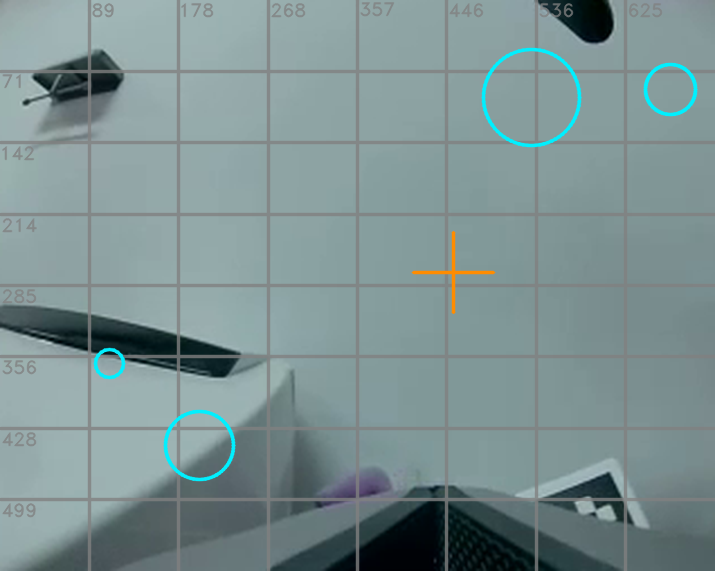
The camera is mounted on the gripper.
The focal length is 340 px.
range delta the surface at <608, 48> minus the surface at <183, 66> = -6.2 inches.
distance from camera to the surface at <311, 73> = 23.1 inches.
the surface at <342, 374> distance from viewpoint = 17.1 inches.
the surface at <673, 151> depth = 17.0 inches.
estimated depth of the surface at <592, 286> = 15.5 inches.
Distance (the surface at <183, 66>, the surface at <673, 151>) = 38.2 inches.
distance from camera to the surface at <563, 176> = 17.6 inches.
